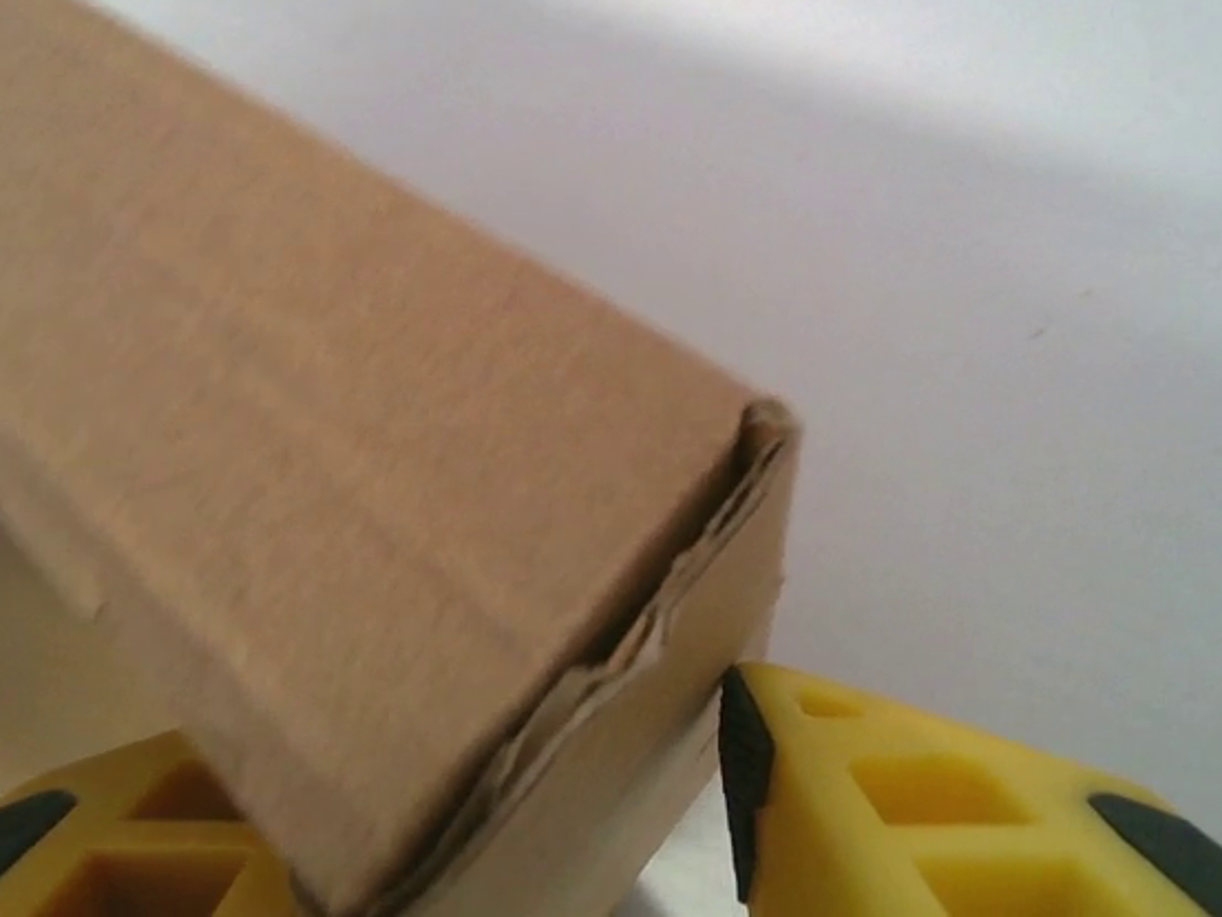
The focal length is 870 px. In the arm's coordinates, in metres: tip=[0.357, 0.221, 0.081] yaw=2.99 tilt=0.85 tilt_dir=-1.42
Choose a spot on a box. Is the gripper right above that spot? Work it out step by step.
Box: at (425, 531)
Spot straight below the gripper: (693, 704)
Gap right in the image: about 0.002 m
Gap up in the image: about 0.013 m
Image right, in the arm's axes = (cos(yaw), sin(yaw)) = (cos(2.99), sin(2.99)) = (-0.989, 0.151)
Image up, in the arm's axes = (-sin(yaw), cos(yaw)) = (-0.151, -0.989)
Move = gap right * image right + gap up * image up = 0.002 * (-0.989, 0.151) + 0.013 * (-0.151, -0.989) = (-0.004, -0.013) m
Goal = tip + move = (0.357, 0.221) + (-0.004, -0.013) = (0.353, 0.208) m
Length of the move = sqrt((-0.004)^2 + (-0.013)^2) = 0.014 m
Lined up (within 0.02 m)? 0.014 < 0.02, so yes
